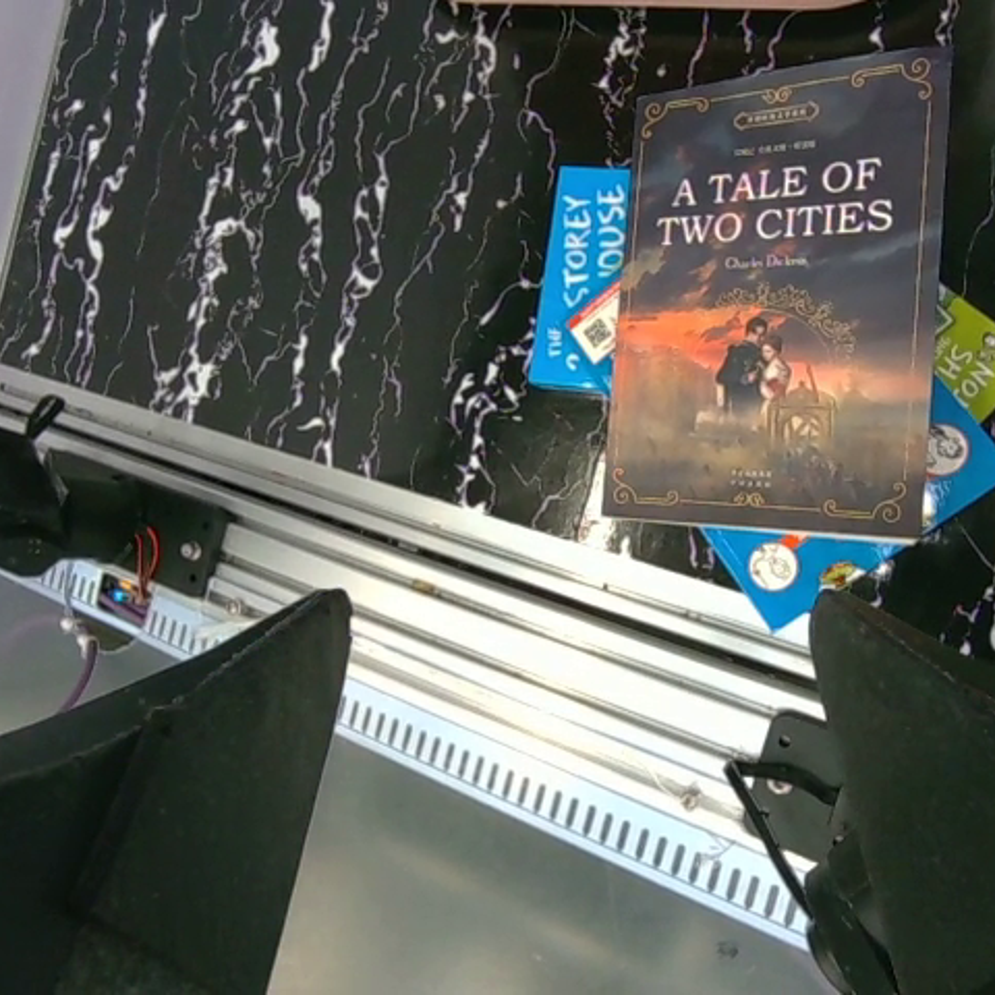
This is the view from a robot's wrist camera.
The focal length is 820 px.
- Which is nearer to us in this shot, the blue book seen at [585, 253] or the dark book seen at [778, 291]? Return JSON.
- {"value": "dark book"}
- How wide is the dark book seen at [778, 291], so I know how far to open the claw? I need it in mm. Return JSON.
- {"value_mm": 142}
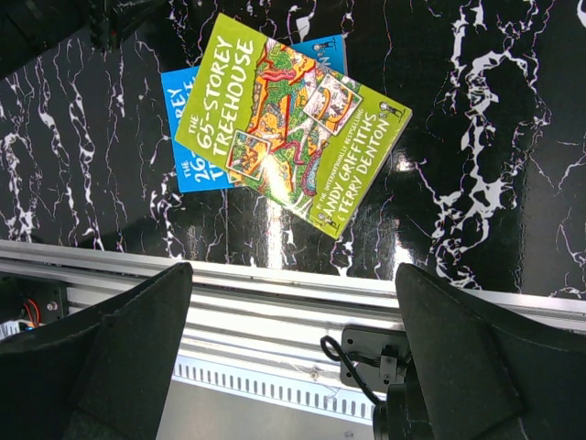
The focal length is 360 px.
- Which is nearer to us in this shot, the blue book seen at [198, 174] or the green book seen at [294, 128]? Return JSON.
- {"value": "green book"}
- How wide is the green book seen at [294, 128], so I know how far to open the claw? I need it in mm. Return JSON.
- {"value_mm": 128}
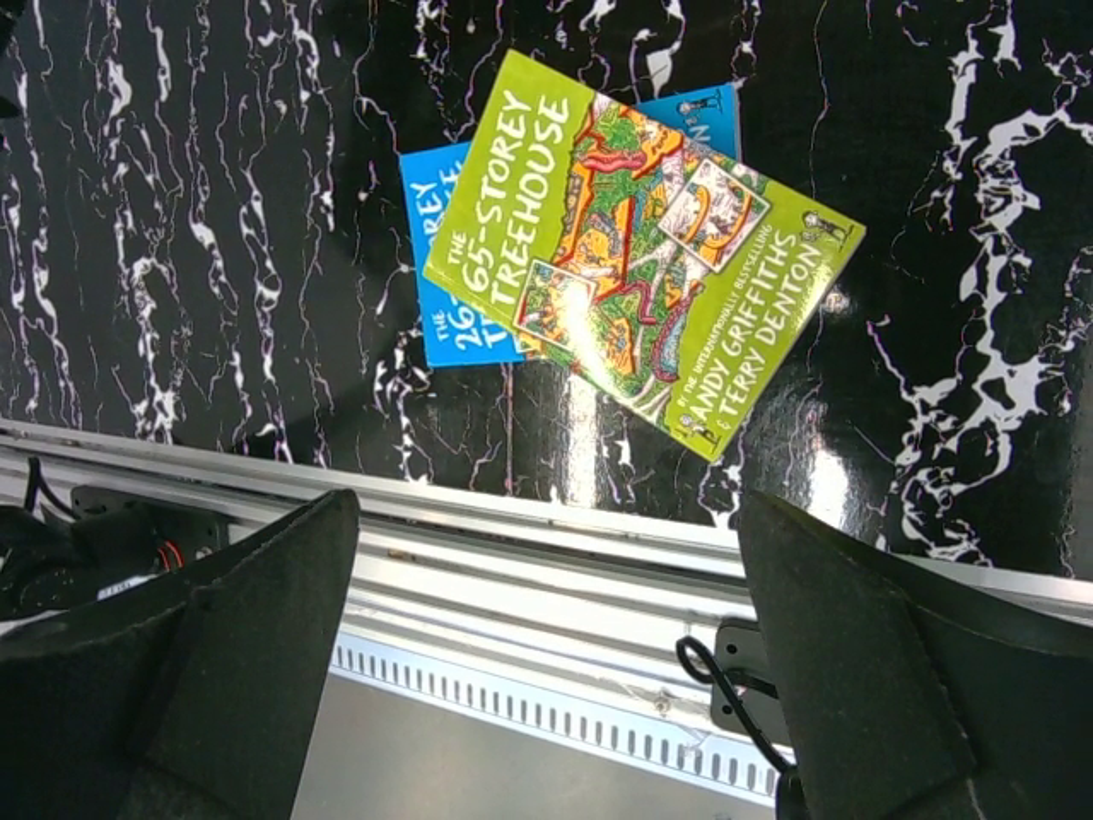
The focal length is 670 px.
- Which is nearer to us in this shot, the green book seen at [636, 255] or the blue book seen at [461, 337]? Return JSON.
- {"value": "green book"}
